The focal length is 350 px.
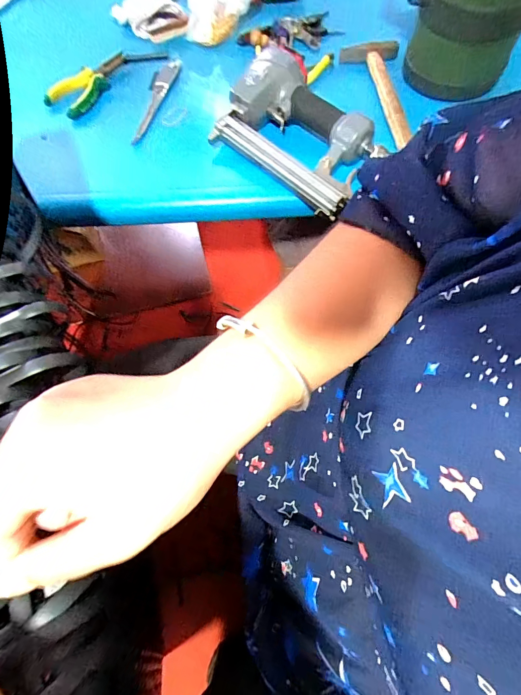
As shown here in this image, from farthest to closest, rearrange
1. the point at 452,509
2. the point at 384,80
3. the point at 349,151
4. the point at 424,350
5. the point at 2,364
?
1. the point at 384,80
2. the point at 349,151
3. the point at 2,364
4. the point at 424,350
5. the point at 452,509

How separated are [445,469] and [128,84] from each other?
701 mm

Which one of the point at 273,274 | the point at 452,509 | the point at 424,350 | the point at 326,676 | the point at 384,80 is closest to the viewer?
the point at 452,509

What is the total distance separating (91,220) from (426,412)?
50.3 centimetres

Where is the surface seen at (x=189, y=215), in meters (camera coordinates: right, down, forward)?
(-0.101, -0.188, 0.493)

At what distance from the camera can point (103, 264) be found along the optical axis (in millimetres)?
1023

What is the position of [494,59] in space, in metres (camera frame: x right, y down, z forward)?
(0.331, -0.408, 0.489)

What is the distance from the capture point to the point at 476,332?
0.157m

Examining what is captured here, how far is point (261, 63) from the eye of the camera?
47.6 centimetres

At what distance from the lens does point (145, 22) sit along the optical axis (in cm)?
61.1

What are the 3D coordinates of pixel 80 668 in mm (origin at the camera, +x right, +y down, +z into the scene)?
(-83, 148, 160)

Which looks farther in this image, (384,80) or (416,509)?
(384,80)

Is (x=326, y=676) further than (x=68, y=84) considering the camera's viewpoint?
No

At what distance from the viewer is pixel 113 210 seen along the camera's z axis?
1.587 ft

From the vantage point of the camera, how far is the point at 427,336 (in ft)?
0.605

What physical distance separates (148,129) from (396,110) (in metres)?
0.373

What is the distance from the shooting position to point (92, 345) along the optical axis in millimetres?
945

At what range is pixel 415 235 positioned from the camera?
0.202m

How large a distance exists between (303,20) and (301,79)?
0.699ft

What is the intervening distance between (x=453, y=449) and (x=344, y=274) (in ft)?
0.358

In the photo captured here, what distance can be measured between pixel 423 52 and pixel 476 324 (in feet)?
1.851

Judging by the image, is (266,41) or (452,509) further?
(266,41)

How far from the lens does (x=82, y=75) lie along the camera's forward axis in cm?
54.7
